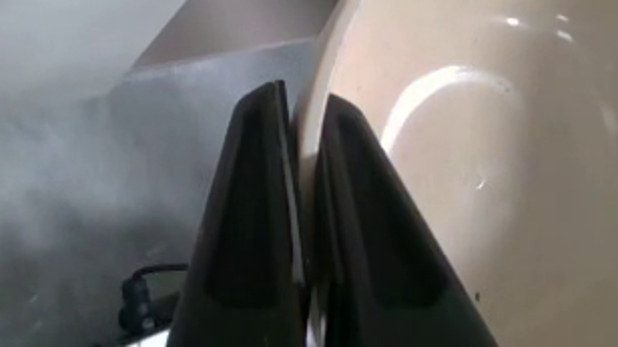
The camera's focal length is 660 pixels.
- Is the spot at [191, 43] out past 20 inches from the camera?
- yes
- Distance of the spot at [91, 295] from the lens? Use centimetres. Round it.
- 76 centimetres
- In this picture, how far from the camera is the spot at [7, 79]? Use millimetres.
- 558 millimetres
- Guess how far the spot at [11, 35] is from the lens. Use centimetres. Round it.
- 45 centimetres
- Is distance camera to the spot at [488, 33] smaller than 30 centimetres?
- yes
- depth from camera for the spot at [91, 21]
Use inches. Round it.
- 19 inches
